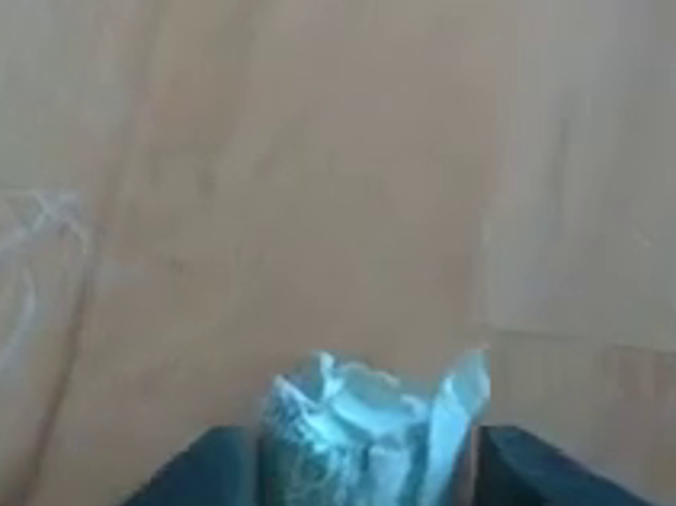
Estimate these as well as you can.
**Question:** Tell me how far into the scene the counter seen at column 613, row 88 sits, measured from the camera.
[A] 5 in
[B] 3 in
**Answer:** A

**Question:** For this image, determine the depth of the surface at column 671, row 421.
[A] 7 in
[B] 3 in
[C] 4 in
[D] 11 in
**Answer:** C

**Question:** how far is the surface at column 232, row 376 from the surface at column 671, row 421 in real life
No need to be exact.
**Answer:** 2 in

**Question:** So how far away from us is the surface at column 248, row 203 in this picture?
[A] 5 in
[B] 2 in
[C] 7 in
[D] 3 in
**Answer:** A

